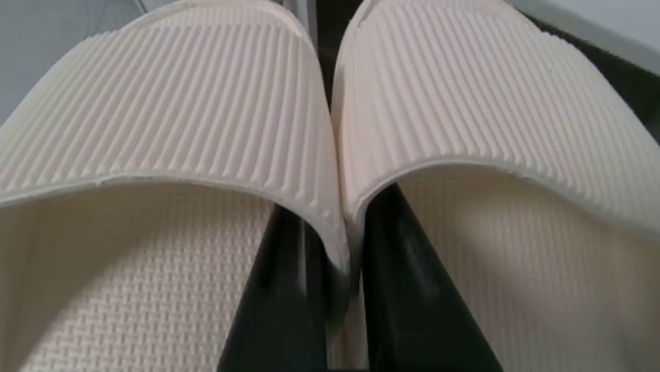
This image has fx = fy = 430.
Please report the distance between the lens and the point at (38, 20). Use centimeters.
138 centimeters
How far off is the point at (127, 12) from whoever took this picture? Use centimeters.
124 centimeters
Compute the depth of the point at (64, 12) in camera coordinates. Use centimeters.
138 centimeters
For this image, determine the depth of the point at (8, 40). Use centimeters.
136 centimeters
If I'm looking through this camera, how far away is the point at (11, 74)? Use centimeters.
130 centimeters
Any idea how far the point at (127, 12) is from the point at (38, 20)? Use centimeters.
41 centimeters
